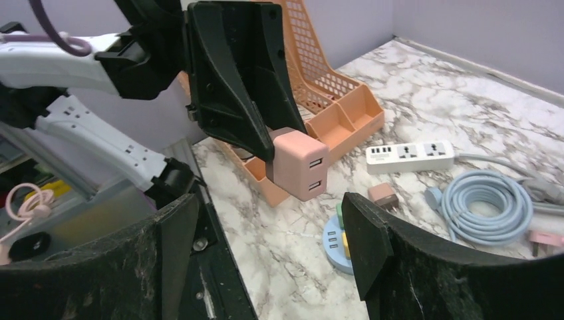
(1) gripper aperture needed for the plug at (298, 167) (centimeters)?
Solution: 3.9 cm
(2) What's the distance from my viewpoint to the plug at (298, 167) (centimeters)?
Solution: Close to 18.9 cm.
